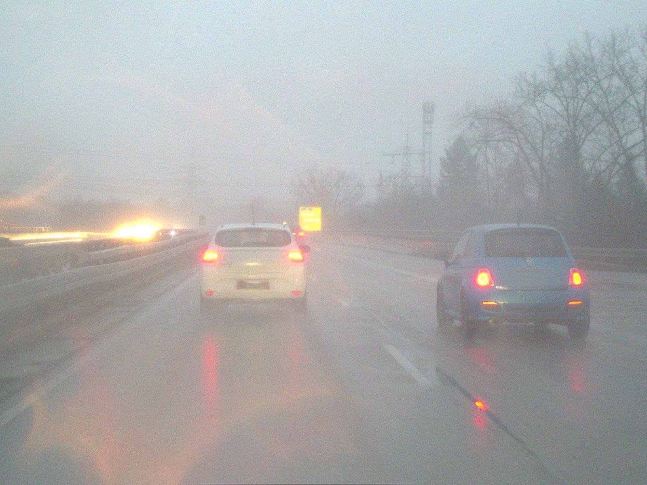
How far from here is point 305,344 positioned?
68.7 ft

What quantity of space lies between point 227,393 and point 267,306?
1.43m

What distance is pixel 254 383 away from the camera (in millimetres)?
20881

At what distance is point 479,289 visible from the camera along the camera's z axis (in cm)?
1682

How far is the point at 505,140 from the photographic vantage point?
1671 centimetres

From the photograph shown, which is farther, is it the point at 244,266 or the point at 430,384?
the point at 244,266

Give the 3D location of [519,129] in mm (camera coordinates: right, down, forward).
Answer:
(2359, -1348, 16742)

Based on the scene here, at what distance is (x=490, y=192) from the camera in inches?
661

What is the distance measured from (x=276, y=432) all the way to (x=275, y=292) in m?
2.12

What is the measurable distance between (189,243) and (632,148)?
7.23 meters

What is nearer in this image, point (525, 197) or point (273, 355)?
point (525, 197)

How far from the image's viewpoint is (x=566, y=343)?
1682 centimetres

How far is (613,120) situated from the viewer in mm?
16663

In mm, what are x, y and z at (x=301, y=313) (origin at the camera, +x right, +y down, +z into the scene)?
(-332, 1068, 20967)

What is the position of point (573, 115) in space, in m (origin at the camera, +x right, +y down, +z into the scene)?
(3.00, -1.52, 16.70)

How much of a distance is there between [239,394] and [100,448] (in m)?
11.7

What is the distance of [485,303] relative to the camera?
16.7 m

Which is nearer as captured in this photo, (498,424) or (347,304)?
(498,424)

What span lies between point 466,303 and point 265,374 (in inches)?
203

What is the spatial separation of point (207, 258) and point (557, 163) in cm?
639

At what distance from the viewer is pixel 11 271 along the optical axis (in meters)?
17.8
